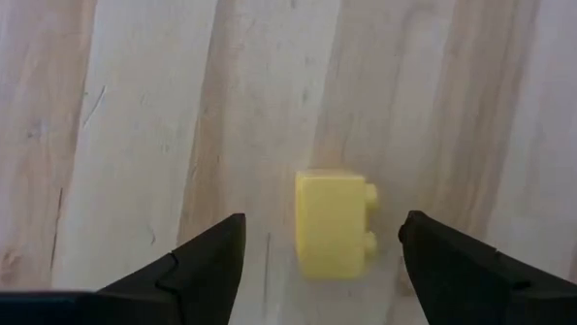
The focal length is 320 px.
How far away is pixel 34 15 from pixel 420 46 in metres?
0.146

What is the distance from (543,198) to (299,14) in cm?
12.5

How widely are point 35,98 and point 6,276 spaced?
0.071 metres

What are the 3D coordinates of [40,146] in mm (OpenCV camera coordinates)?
(-95, -6, 120)

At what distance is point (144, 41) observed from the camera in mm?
119

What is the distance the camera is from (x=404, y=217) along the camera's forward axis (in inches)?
4.96

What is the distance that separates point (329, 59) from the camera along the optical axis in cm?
12.1

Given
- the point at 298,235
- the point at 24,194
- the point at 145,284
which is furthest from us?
the point at 24,194

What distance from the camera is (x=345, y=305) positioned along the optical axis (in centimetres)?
12.7

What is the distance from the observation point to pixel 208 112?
0.121m

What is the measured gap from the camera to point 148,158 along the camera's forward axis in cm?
12.2

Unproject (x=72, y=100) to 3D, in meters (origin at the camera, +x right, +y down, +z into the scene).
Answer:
(-0.082, -0.023, 0.120)

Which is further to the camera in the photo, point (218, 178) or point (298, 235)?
point (218, 178)

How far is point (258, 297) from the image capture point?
0.126m

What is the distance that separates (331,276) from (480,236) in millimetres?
75

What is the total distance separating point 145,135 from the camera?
121mm

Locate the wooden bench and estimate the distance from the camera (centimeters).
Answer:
(128, 119), 12.1 centimeters

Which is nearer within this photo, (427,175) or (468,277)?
(468,277)
